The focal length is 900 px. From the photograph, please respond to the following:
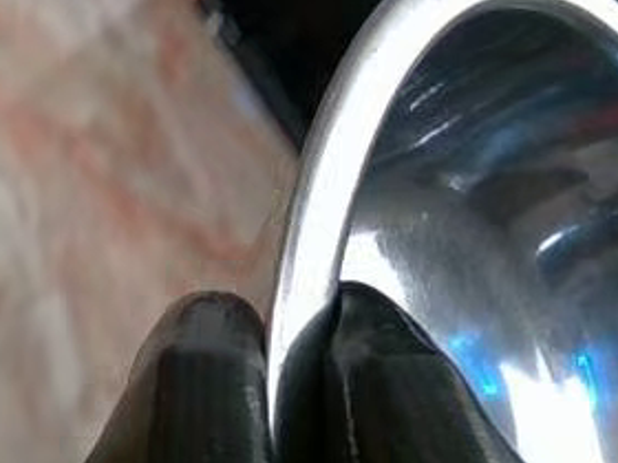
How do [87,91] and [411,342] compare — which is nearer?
[411,342]

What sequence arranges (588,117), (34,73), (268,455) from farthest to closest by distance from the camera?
1. (34,73)
2. (588,117)
3. (268,455)

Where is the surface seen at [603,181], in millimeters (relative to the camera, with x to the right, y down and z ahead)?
(56, -9, 181)

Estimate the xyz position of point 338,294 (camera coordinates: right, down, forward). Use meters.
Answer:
(0.003, 0.006, 0.089)

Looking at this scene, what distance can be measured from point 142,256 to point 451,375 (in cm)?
39.6

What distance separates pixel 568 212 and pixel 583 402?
0.132ft

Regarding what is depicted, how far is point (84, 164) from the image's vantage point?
0.459m

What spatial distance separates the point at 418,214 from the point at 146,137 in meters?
0.444

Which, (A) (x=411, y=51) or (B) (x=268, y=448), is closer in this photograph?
(B) (x=268, y=448)

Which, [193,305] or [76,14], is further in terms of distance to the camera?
[76,14]

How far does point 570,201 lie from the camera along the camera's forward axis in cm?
18.1

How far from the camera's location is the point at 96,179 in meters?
0.460

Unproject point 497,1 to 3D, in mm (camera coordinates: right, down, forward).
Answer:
(26, -32, 131)

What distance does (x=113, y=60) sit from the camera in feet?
2.023

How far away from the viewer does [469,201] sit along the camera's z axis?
171mm

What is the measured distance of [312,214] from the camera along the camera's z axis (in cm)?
9.0

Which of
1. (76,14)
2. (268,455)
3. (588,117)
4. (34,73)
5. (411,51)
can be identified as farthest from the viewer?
(76,14)

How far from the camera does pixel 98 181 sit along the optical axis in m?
0.461

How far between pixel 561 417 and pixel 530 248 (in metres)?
0.036

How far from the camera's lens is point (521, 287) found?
18.3 cm

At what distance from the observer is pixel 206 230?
0.594 meters

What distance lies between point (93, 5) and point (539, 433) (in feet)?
1.774
